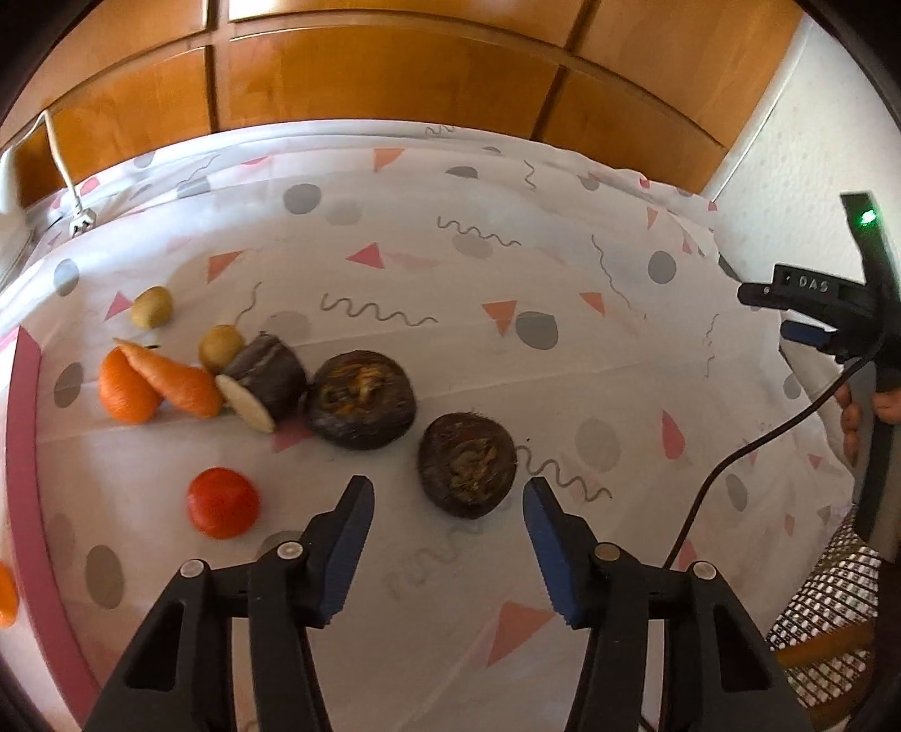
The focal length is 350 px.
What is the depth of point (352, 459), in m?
0.146
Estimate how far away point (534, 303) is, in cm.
22.3
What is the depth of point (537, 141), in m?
0.352
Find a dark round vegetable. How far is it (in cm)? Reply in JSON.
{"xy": [466, 465], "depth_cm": 13.4}
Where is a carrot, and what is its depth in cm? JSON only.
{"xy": [172, 379], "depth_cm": 11.4}
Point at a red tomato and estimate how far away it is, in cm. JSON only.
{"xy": [223, 503], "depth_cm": 10.5}
